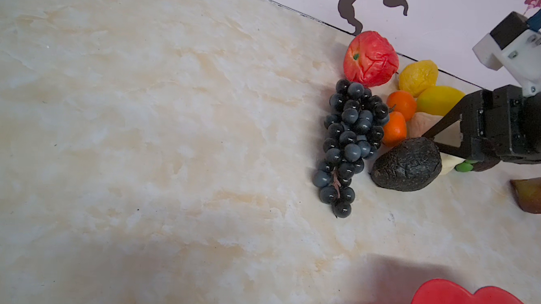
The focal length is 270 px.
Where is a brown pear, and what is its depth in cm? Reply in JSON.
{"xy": [539, 191], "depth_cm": 39.4}
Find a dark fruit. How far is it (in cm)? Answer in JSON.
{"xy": [327, 193], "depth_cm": 28.7}
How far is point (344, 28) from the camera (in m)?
0.529
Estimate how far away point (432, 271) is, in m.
0.305
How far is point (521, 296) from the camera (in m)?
0.335
